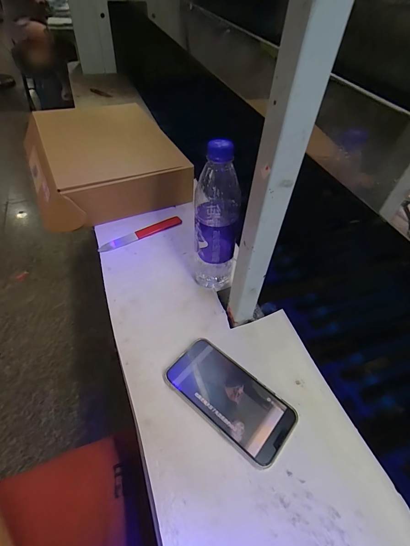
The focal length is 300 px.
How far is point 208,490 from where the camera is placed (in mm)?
320

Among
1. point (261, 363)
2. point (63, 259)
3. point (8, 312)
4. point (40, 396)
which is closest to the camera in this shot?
point (261, 363)

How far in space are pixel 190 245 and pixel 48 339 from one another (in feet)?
3.12

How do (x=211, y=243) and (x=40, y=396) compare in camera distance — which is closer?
(x=211, y=243)

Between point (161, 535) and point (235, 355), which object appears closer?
point (161, 535)

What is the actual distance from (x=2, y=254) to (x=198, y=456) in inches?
62.80

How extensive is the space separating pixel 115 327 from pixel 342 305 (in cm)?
42.9

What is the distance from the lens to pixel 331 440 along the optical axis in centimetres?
35.7

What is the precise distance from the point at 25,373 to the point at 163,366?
968 millimetres

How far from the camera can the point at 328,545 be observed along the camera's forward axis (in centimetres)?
29.5

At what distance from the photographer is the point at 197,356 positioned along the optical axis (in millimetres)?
407

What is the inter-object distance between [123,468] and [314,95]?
1.756ft

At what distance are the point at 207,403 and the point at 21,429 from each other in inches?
36.92

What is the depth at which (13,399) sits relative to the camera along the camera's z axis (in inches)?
41.38

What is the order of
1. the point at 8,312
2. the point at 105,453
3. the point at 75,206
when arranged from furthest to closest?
the point at 8,312, the point at 75,206, the point at 105,453

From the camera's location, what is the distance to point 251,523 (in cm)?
30.3

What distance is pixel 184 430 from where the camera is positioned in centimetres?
35.5

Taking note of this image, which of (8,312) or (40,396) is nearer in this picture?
(40,396)

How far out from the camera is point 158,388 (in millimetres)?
389

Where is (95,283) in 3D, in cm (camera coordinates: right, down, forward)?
(-47.7, 4.5, 130.2)

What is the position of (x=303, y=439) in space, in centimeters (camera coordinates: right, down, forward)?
(11.8, 19.8, 35.6)

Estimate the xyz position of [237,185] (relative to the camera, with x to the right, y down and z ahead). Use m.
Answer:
(0.044, -0.119, 0.407)

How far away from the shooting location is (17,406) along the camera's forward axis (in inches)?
40.84
